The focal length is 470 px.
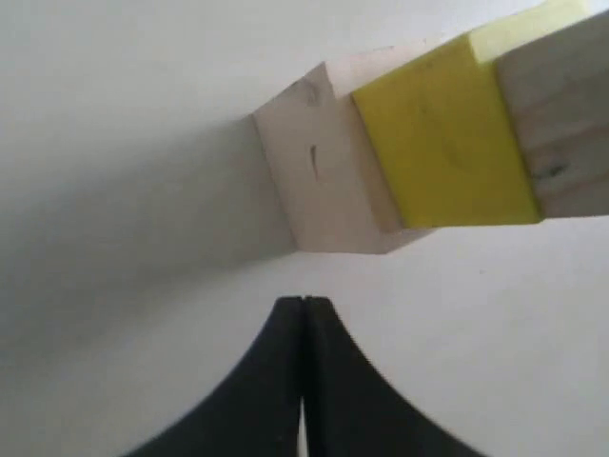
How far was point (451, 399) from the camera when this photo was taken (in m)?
0.295

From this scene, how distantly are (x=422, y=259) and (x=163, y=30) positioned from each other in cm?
19.7

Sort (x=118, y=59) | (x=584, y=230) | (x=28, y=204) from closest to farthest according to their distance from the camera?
(x=28, y=204), (x=118, y=59), (x=584, y=230)

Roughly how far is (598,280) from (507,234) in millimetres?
105

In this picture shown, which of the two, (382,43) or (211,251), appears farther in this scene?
(382,43)

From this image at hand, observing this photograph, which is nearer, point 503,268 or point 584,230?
point 503,268

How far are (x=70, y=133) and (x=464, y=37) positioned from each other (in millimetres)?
168

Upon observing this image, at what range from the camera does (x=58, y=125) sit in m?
0.209

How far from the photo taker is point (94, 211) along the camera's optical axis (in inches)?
8.32

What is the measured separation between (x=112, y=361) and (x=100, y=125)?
0.106 metres

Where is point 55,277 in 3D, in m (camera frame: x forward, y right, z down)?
(0.202, -0.105, 0.030)

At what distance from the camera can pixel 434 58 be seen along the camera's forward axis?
14.4 cm

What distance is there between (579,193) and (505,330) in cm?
22.4

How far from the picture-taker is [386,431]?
6.4 cm

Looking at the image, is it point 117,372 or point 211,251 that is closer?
point 117,372

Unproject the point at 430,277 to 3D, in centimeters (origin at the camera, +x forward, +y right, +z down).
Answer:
(29.6, 8.1, 4.4)

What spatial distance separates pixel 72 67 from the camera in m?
0.214

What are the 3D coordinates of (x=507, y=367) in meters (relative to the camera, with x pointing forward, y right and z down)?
(0.319, 0.138, 0.108)

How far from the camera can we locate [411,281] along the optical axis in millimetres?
289

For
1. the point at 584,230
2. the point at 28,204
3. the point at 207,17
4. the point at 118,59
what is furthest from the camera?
the point at 584,230

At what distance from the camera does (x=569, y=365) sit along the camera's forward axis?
348 millimetres

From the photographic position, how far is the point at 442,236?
0.303 m

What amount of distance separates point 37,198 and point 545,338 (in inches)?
13.10
